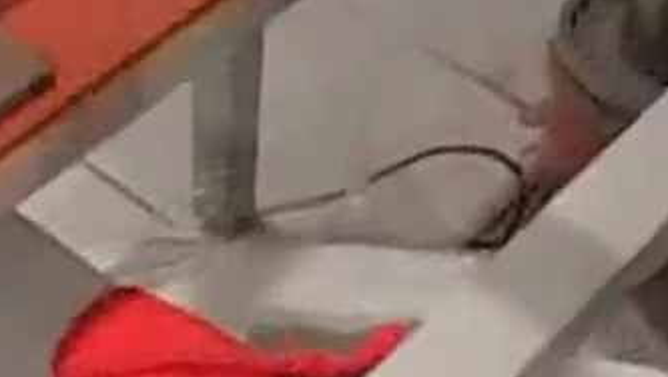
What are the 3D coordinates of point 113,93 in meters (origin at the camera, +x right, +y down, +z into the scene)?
(-0.075, -0.032, 0.505)

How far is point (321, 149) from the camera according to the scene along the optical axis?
165.4 centimetres

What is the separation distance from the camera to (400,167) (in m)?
1.673

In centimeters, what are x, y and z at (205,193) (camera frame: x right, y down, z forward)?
(-11.3, 0.4, 130.3)

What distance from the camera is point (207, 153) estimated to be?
4.186 feet

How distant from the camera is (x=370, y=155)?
167.0 cm

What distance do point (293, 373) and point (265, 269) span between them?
480 mm

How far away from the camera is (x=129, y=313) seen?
51.5 centimetres

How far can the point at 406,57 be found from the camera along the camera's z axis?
5.298 ft

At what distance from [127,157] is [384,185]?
45.7 cm

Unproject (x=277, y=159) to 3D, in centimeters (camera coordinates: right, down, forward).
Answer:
(-6.2, -3.2, 163.5)

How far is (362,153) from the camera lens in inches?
65.57

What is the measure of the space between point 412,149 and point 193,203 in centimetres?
41.3

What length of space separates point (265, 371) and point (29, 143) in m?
0.117

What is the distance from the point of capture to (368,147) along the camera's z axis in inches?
65.52

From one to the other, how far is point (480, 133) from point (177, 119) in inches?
20.01

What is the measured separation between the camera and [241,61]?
1.180 m
